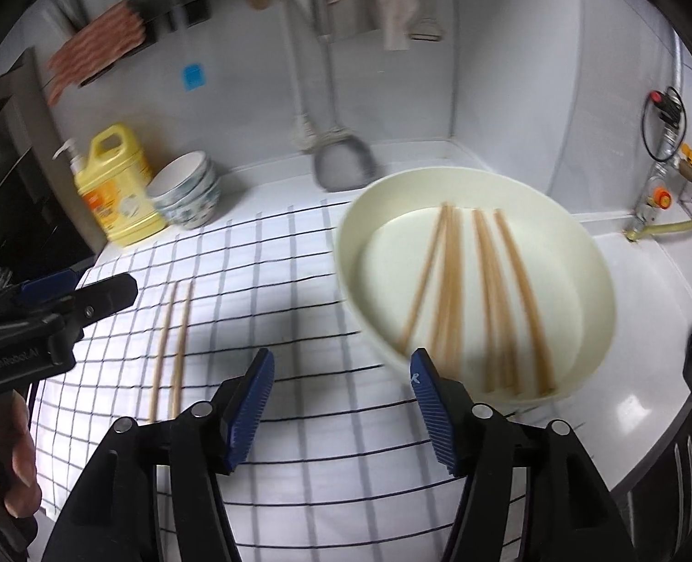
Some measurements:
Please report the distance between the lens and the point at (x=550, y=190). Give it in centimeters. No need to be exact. 27 cm, roughly.
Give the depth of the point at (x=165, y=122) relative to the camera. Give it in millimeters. 350 mm from the camera.
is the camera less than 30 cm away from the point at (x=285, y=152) no
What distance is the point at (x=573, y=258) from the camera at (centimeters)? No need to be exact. Somewhere near 25 cm.
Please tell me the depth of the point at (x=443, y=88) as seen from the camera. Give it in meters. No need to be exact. About 0.40 m.
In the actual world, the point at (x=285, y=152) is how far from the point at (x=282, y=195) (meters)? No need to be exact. My estimate is 0.09 m.
